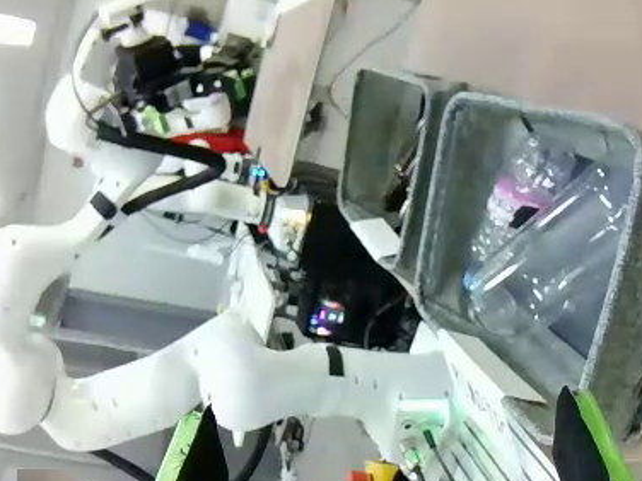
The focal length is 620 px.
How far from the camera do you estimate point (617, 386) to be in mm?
375

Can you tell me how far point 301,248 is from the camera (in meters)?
2.03

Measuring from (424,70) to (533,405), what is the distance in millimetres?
646

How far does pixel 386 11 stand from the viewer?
2298mm

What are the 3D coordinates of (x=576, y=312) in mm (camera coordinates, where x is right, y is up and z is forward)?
(218, -61, 500)

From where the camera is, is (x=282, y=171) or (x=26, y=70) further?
(x=26, y=70)

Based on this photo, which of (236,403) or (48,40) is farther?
(48,40)

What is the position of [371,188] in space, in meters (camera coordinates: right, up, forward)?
(0.077, 0.081, 0.958)

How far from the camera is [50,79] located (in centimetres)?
479.1

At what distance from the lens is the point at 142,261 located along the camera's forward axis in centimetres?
513.6

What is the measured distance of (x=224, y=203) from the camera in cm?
208.5

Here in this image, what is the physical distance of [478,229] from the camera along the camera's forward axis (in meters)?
0.63

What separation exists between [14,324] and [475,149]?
629mm

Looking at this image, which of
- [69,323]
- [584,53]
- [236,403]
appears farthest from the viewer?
[69,323]

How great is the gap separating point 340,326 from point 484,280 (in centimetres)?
192.2

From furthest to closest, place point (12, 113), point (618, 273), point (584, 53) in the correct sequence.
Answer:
point (12, 113), point (584, 53), point (618, 273)

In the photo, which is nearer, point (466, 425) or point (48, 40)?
point (466, 425)

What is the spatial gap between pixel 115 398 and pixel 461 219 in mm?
549

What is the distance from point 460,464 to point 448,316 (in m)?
0.39

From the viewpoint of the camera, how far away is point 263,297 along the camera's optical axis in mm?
2378

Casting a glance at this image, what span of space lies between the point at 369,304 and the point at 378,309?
0.04 meters

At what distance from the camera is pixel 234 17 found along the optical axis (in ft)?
16.89

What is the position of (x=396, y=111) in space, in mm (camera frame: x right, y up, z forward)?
(113, 195, 923)
